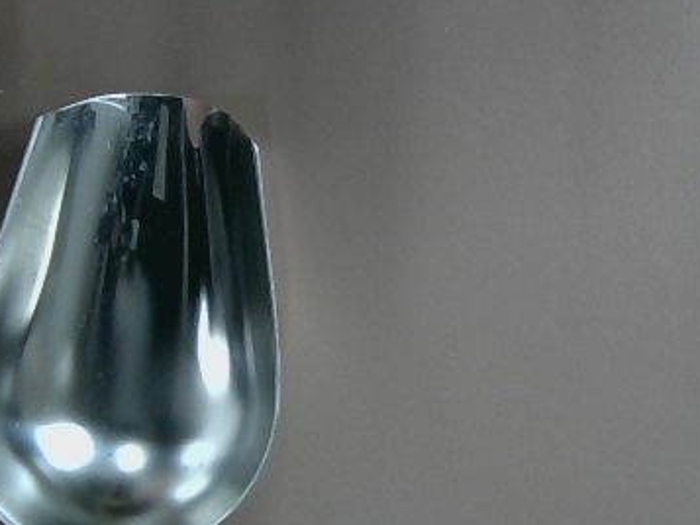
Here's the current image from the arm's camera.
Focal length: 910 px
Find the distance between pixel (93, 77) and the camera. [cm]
31.7 cm.
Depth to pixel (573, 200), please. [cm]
Its depth is about 32.1 cm.
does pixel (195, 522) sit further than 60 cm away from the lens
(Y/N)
N.
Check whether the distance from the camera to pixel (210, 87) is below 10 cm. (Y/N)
N.
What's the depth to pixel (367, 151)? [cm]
About 31.9 cm.
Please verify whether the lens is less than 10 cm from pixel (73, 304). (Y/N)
N.
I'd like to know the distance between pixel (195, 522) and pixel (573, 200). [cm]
Roughly 16.9 cm.
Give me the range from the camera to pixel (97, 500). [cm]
Roughly 29.4 cm.
